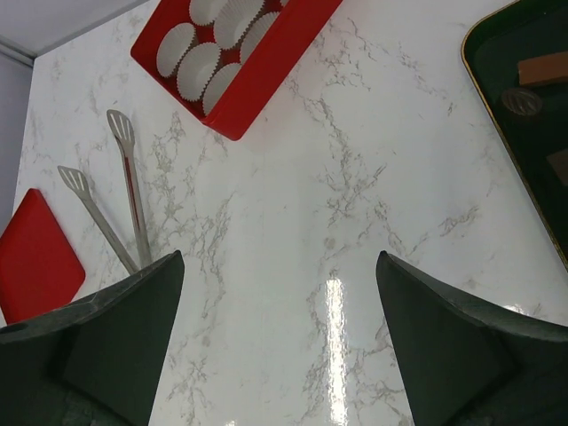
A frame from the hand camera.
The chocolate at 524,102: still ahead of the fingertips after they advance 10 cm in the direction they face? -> Yep.
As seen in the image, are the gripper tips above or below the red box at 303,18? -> Below.
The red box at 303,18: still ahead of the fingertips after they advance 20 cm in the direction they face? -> Yep.
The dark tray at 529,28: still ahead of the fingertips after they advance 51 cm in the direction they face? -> Nope.
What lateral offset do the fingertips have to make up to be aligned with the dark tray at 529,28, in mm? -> 221 mm right.
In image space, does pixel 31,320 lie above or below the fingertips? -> Below.
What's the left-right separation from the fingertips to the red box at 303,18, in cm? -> 2.7 cm right.
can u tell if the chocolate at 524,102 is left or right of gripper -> Right.
